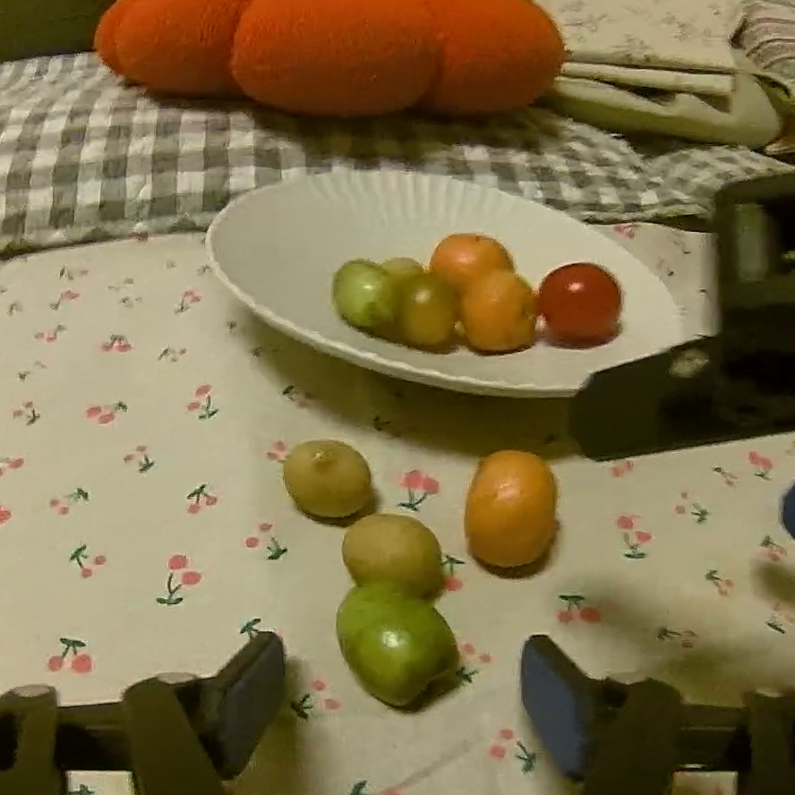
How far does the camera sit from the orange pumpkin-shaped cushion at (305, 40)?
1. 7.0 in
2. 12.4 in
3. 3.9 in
2. 12.4 in
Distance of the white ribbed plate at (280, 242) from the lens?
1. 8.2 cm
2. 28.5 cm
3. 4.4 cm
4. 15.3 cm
2. 28.5 cm
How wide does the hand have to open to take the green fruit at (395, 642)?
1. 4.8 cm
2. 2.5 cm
2. 2.5 cm
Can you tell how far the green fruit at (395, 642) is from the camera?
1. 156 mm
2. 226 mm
1. 156 mm
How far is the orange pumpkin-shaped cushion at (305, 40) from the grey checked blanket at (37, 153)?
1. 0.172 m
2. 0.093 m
1. 0.172 m
